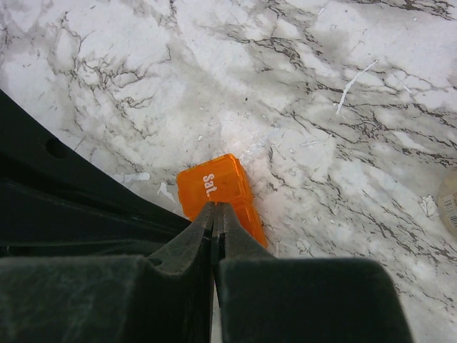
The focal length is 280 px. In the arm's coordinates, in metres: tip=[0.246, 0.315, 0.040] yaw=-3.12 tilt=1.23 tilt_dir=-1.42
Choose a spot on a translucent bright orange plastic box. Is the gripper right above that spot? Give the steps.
Translucent bright orange plastic box: pixel (218, 180)
Where the gripper would land: (232, 216)
Error right in the picture ≈ -0.001 m
Error up in the picture ≈ 0.015 m
Picture right, in the arm's axes = (cos(yaw), sin(yaw)) = (cos(-3.12), sin(-3.12)) = (-1.000, -0.022)
Picture up, in the arm's axes = (-sin(yaw), cos(yaw)) = (0.022, -1.000)
Move = error right * picture right + error up * picture up = -0.001 * (-1.000, -0.022) + 0.015 * (0.022, -1.000) = (0.001, -0.015) m
Goal = tip + move = (0.246, 0.315) + (0.001, -0.015) = (0.247, 0.300) m
Distance to move = sqrt(0.001^2 + (-0.015)^2) = 0.015 m
Lined up (within 0.02 m)? 0.015 < 0.02, so yes
